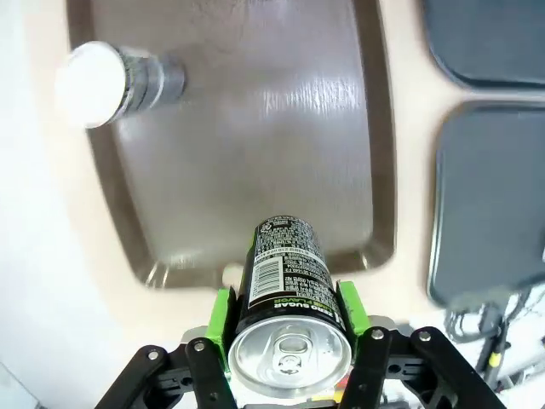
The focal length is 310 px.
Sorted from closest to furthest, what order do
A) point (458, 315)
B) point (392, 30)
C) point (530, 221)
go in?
1. point (392, 30)
2. point (530, 221)
3. point (458, 315)

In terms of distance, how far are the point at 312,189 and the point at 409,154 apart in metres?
0.10

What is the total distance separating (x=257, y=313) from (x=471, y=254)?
0.33 m

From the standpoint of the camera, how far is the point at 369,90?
10.06 inches

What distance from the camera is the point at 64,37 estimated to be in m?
0.24

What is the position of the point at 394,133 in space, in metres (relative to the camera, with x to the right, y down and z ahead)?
(0.107, -0.066, 0.251)

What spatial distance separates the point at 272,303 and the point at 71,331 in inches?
20.27

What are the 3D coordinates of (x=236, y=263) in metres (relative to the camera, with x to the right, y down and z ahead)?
(-0.040, 0.061, 0.338)

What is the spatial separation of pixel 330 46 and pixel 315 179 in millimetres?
126

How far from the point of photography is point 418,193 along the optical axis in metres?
0.30

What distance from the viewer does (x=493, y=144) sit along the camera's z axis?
0.27 metres

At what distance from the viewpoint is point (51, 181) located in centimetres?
31.4

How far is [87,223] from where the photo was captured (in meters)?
0.33

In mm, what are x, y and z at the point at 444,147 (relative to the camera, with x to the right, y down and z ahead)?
(173, -61, 272)

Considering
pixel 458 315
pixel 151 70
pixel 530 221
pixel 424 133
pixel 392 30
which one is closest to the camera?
pixel 151 70

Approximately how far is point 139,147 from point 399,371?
0.959ft

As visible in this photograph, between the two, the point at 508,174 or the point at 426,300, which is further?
the point at 426,300

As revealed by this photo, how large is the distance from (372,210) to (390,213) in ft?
0.07

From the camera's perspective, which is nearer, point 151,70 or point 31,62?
point 151,70

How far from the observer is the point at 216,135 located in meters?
0.28

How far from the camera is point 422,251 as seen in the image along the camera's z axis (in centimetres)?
32.2

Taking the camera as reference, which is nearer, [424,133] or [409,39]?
[409,39]

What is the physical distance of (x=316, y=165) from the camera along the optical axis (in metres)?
0.29
